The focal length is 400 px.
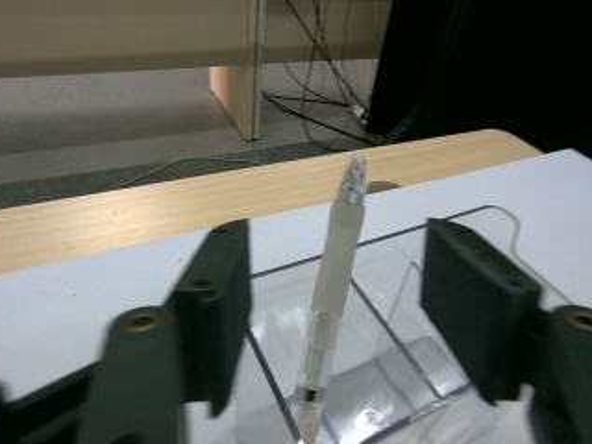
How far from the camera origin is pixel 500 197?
1.227 ft

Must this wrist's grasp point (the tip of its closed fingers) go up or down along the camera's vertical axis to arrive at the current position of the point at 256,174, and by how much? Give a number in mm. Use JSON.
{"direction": "up", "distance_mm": 54}

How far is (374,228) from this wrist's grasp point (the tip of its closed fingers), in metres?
0.21

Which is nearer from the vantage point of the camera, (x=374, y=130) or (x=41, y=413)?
(x=41, y=413)

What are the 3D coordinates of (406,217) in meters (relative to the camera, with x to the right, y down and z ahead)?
(0.093, -0.004, 0.335)

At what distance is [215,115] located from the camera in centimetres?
189.5

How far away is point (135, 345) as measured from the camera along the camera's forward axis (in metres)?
0.06

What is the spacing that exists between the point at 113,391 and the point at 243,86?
1703 mm

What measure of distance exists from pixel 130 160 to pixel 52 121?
46.9cm

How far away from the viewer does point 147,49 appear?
1397 millimetres

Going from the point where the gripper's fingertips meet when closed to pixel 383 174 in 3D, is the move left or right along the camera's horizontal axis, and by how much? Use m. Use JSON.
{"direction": "right", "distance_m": 0.081}

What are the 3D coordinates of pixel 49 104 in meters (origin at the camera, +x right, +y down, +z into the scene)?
(-1.107, -0.528, 1.816)

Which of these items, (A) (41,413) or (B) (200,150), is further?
(B) (200,150)

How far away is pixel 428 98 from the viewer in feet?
4.14

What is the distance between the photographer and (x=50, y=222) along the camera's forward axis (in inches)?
12.57

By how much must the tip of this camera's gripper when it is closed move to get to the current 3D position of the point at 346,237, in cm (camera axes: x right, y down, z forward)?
(0.3, -0.3, 0.7)

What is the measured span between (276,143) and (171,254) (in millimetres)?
1514

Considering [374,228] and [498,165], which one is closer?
[374,228]

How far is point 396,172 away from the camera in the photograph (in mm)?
429

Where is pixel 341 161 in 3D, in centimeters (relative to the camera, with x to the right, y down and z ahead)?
(4.9, -6.5, 43.5)

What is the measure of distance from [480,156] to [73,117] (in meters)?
1.78

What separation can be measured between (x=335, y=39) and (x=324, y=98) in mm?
438

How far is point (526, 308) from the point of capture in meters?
0.07

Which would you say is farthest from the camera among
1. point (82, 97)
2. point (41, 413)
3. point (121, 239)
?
point (82, 97)

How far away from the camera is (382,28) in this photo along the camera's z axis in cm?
157.6

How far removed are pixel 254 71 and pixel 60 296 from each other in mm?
1459

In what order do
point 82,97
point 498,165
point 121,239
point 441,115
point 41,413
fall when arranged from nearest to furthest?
point 41,413 < point 121,239 < point 498,165 < point 441,115 < point 82,97
